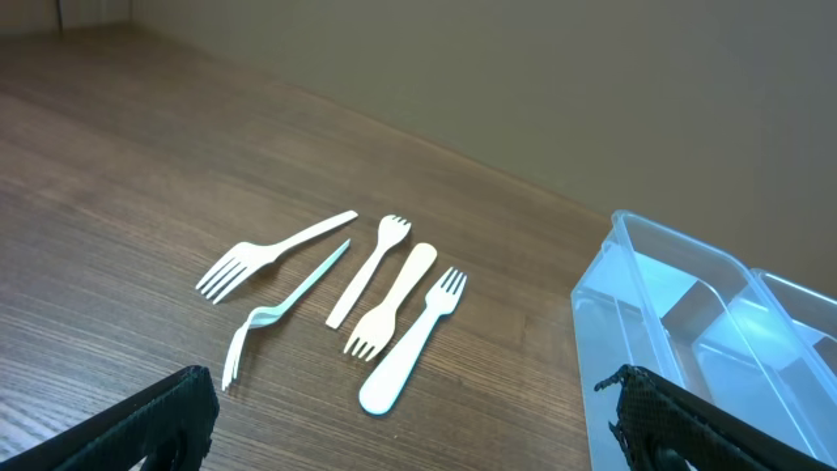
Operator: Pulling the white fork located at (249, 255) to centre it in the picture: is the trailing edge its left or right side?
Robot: Left.
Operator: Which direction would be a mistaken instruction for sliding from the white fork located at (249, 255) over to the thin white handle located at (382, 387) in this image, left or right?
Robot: Left.
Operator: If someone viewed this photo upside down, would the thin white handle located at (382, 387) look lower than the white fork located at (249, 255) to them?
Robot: No.
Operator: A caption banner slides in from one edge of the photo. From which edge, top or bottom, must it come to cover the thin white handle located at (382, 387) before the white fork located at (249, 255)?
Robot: Bottom.
